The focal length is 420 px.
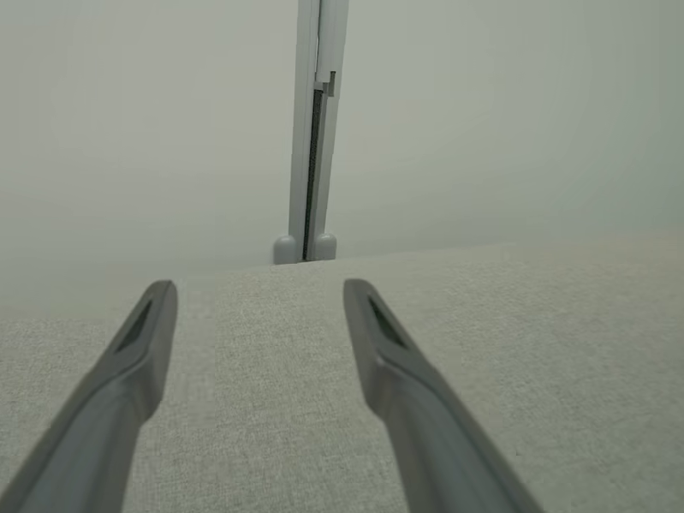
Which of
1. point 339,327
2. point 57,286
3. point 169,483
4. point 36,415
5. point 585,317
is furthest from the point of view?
point 57,286

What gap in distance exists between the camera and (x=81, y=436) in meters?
0.057

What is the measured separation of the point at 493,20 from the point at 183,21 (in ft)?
1.501

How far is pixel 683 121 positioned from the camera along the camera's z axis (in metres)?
0.906

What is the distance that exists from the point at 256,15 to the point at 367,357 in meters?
0.591

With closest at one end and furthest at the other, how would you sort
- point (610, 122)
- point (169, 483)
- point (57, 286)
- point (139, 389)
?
point (139, 389)
point (169, 483)
point (57, 286)
point (610, 122)

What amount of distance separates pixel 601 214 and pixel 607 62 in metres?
0.314

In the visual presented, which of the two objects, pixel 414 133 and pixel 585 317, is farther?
pixel 414 133

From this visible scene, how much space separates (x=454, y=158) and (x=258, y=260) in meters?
0.382

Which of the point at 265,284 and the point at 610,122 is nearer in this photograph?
the point at 265,284

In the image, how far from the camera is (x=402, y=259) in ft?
1.421

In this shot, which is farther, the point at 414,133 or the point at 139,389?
the point at 414,133

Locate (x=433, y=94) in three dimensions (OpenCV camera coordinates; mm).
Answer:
(141, -256, 698)

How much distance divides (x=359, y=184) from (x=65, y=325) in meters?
0.535

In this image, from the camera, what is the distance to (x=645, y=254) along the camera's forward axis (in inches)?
19.44

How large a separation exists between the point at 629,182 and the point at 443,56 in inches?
20.69

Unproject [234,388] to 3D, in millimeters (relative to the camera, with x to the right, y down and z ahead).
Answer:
(-64, 78, 242)

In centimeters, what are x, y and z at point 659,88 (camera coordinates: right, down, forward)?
(57.0, -30.4, 84.6)

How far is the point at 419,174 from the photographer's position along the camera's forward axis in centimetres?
76.2

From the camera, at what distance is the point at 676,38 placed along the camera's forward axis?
0.804 m

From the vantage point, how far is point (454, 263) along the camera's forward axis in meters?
0.433

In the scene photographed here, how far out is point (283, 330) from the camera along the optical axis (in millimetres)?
300

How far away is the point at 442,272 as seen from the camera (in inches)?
16.13
